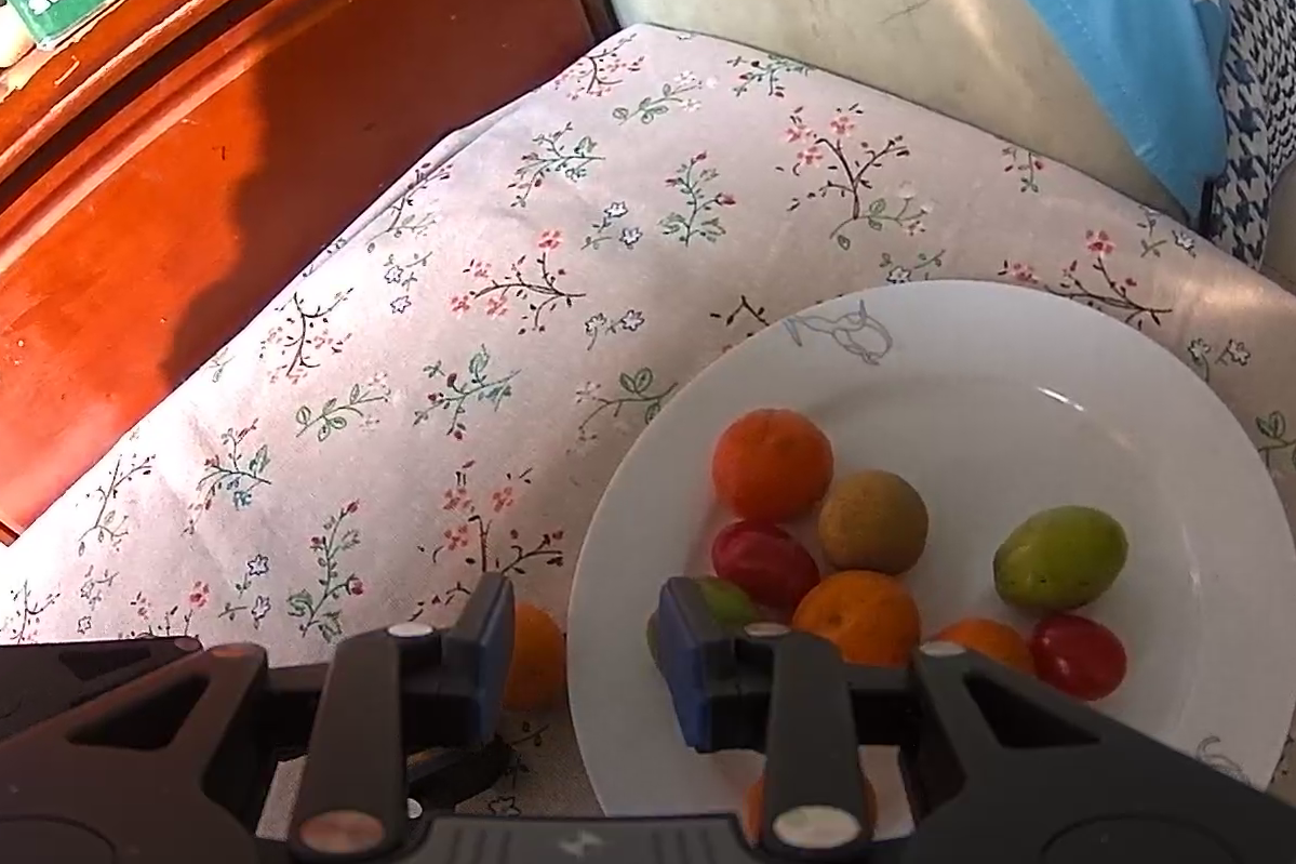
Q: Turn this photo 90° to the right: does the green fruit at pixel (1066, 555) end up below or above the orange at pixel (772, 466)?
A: below
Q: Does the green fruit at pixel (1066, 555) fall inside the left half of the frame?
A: no
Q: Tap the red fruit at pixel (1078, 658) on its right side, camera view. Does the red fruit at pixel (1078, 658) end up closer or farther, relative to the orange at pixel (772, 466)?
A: closer
